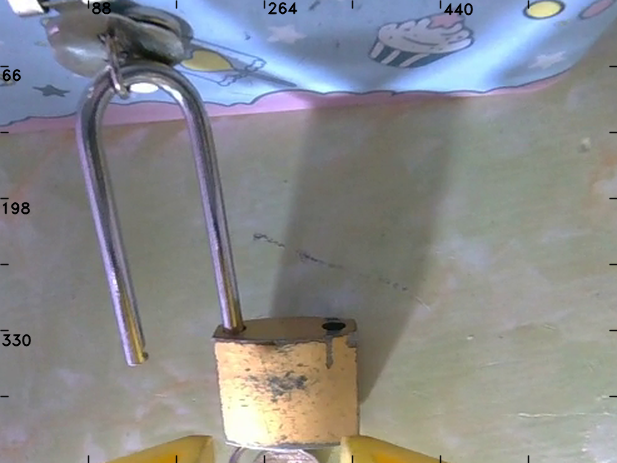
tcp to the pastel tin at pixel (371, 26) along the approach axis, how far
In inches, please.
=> 0.8 in
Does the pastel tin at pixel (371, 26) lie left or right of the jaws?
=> Right
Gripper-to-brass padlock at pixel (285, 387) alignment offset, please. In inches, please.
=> Right: 0.1 in; up: 0.2 in
